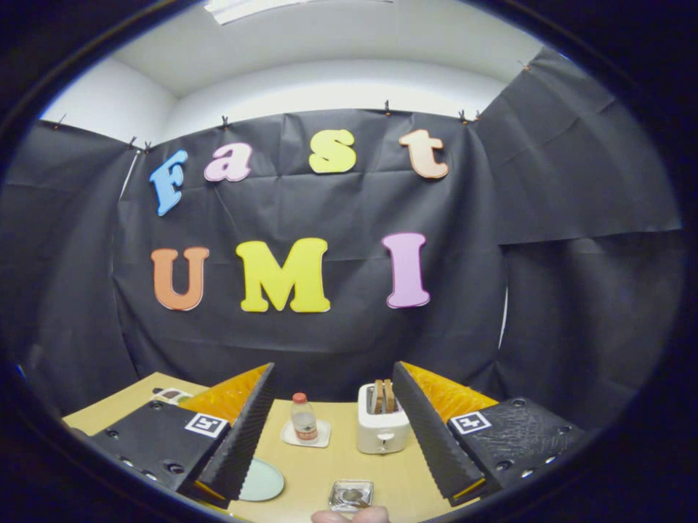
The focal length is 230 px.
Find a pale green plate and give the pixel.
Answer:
(265, 481)

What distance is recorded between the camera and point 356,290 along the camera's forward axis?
76.5cm

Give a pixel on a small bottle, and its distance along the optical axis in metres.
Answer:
(302, 420), 0.393 metres

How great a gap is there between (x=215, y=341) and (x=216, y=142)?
1005 millimetres

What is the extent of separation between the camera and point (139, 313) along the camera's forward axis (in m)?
0.74

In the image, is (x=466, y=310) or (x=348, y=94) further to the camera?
(x=348, y=94)

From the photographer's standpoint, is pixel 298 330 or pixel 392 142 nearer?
pixel 298 330

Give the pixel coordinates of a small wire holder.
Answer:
(351,495)

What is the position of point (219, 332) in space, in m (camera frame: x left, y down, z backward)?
(0.491, 0.310, -0.755)

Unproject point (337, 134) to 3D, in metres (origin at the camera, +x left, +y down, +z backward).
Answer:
(0.037, -0.591, -0.818)

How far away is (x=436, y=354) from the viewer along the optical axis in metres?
0.75

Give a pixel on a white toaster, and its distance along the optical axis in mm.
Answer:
(380,422), 362 mm

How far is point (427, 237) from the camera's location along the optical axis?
766 mm

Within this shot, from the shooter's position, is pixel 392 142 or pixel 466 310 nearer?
pixel 466 310

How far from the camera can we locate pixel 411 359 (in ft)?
2.48

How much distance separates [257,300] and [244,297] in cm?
5.2

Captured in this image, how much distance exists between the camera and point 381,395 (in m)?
0.45

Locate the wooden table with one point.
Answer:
(336,464)

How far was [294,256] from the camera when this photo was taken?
77.4 centimetres

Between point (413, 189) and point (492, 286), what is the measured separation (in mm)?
499

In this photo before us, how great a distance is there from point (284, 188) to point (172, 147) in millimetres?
757

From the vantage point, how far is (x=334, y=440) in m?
0.43
